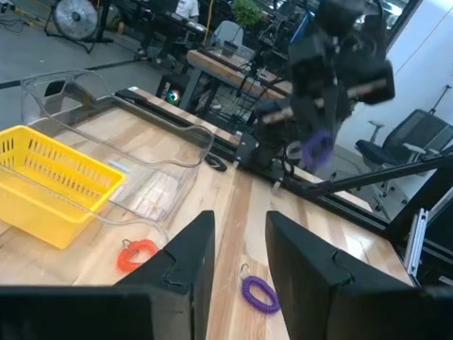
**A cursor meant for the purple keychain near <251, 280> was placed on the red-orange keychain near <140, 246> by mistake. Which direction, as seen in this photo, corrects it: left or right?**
right

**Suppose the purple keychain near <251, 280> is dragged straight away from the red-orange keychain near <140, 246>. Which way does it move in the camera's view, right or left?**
right

